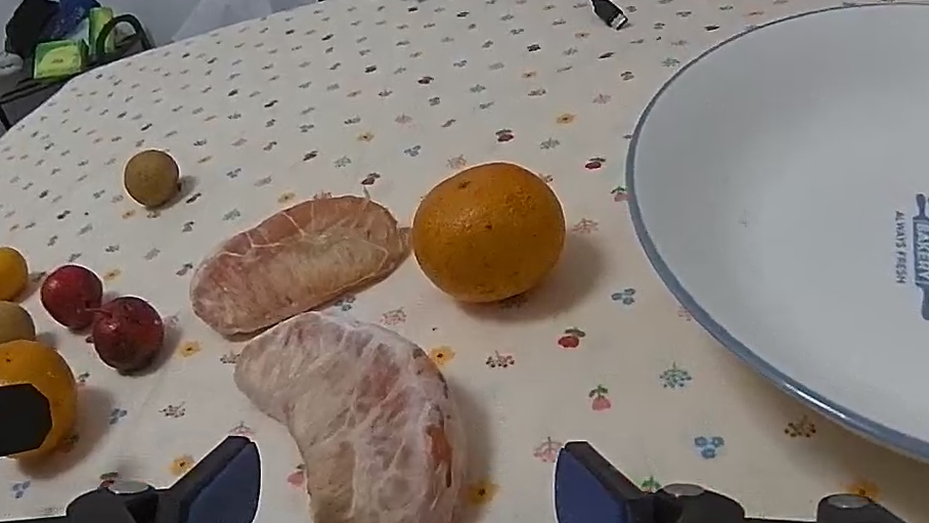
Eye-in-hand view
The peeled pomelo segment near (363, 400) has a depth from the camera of 0.19m.
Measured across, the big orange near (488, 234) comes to 0.04m.
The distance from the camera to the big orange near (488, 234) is 0.21m.
